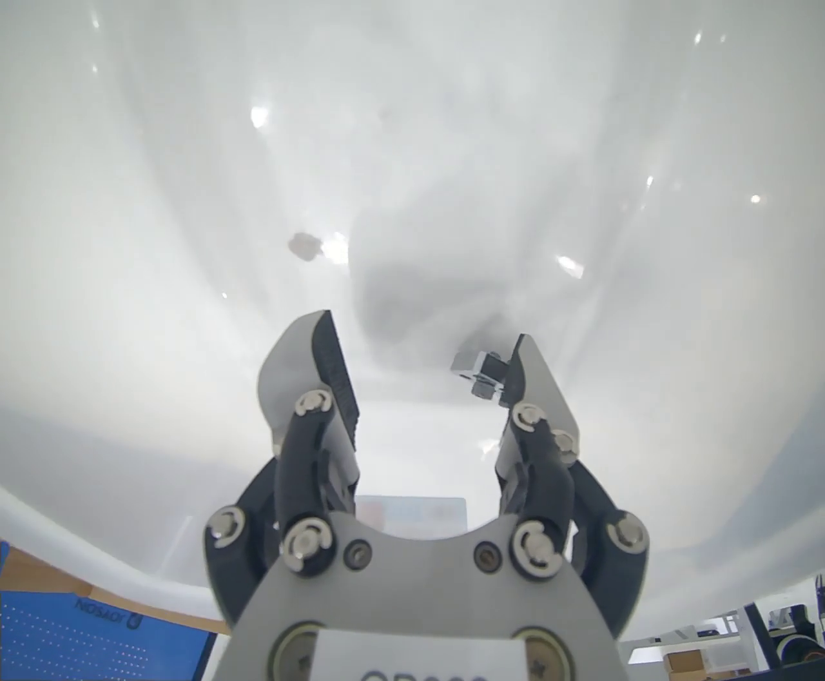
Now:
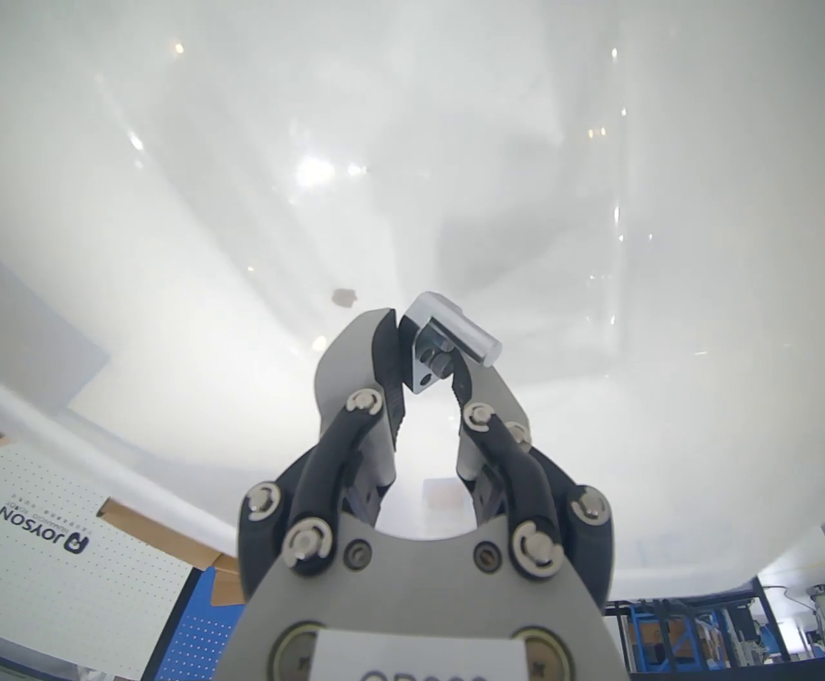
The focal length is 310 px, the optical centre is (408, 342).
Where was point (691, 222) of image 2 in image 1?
[669, 294]
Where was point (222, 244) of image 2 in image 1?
[162, 126]
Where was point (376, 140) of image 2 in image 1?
[431, 83]
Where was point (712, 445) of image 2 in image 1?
hidden
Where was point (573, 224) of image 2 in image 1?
[579, 261]
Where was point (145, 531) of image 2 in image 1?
out of view
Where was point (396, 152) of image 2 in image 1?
[447, 107]
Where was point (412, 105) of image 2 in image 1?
[487, 63]
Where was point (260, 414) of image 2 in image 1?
[130, 374]
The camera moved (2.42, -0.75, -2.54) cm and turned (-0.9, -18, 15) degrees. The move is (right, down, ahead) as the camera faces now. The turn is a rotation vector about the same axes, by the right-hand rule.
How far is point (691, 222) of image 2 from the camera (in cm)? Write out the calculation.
Same point in image 1: (669, 294)
Lens distortion: too large to triangulate
Depth by eye ~ 11.0 cm
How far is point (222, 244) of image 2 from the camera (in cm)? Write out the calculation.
Same point in image 1: (162, 126)
Lens distortion: too large to triangulate
Depth by eye ~ 14.2 cm
